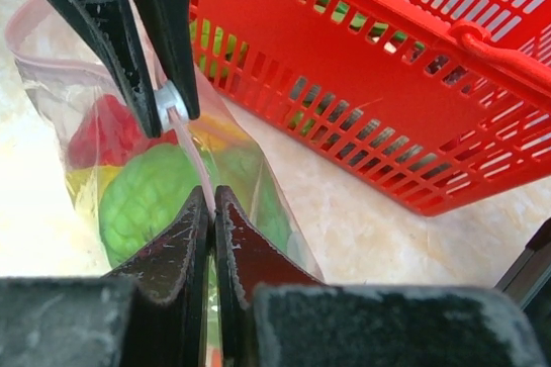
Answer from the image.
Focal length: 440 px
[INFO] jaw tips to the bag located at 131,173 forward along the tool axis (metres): 0.026
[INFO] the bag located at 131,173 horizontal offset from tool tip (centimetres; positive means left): +3.5
